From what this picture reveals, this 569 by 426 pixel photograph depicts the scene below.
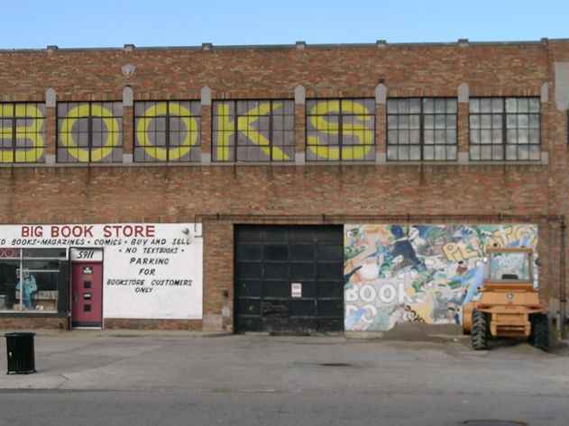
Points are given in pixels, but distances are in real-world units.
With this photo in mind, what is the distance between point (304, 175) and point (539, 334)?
9.08 metres

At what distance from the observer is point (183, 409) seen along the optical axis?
1210 cm

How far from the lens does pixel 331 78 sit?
81.0 ft

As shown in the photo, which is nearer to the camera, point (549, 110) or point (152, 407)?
point (152, 407)

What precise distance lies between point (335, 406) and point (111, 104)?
16.2 m

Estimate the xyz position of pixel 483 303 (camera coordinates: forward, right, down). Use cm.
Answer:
(1981, 534, 244)

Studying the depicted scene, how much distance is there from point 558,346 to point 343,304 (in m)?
6.84

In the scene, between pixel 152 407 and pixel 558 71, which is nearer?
pixel 152 407

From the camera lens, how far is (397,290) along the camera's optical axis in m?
24.2

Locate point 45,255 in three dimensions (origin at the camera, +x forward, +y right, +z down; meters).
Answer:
(25.32, -8.25, 1.46)

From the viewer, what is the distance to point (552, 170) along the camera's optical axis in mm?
24031

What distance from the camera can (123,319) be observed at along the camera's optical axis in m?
25.0

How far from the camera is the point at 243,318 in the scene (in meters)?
24.8

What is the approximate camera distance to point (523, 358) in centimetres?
1854

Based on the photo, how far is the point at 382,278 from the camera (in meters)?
24.3

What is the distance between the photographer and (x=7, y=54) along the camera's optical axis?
2555 cm

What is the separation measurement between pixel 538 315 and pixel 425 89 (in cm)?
864

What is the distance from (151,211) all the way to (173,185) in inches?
45.4

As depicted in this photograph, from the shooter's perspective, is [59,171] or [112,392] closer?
[112,392]

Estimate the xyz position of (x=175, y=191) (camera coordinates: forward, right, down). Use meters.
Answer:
(24.83, -3.68, -0.73)

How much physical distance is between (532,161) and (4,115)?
709 inches
